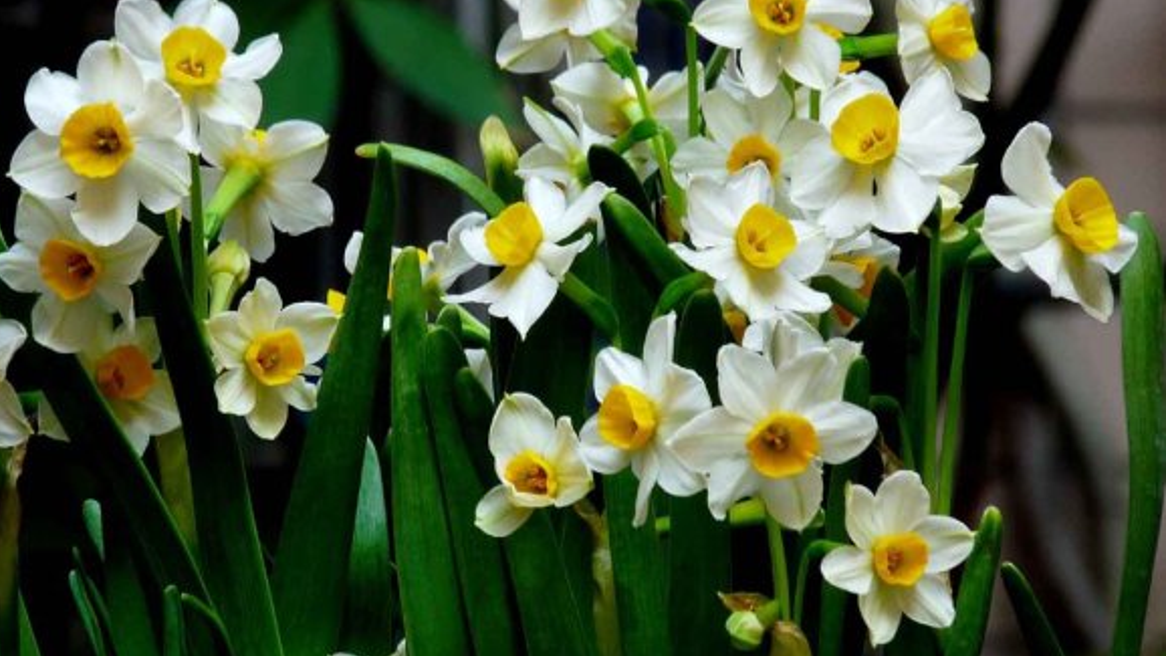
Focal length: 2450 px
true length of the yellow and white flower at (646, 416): 0.040 metres
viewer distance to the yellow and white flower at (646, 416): 0.489 metres
